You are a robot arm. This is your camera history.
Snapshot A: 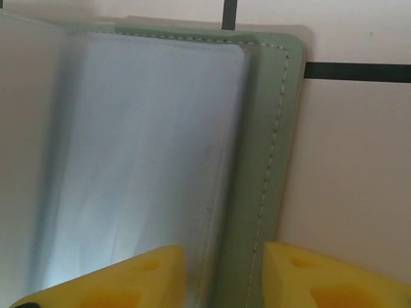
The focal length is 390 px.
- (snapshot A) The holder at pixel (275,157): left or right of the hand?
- Right
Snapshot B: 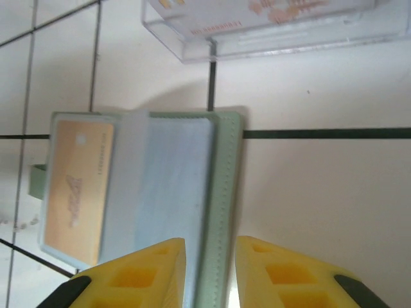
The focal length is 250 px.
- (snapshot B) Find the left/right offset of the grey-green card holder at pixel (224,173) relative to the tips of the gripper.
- Right 0.7cm
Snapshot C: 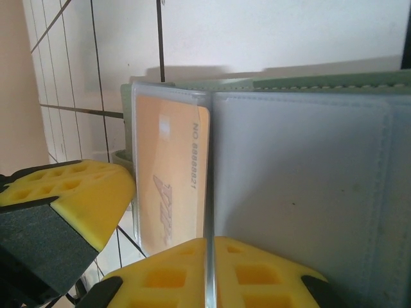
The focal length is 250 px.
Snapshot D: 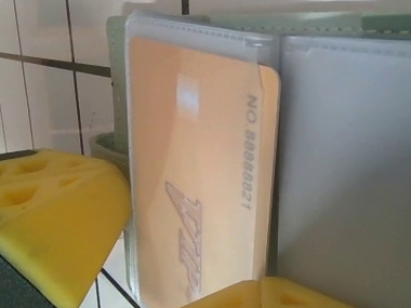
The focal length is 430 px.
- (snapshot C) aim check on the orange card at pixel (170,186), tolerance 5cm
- Yes
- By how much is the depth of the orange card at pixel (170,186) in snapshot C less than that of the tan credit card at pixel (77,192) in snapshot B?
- 5.0cm
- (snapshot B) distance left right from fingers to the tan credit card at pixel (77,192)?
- Left 8.3cm
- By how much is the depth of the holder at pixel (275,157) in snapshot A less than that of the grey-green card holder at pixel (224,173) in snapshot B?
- 2.4cm
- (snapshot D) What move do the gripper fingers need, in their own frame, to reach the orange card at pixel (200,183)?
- Left 1.5cm / up 1.6cm / forward 2.4cm
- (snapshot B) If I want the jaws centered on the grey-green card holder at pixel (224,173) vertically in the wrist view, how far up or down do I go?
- Up 1.5cm
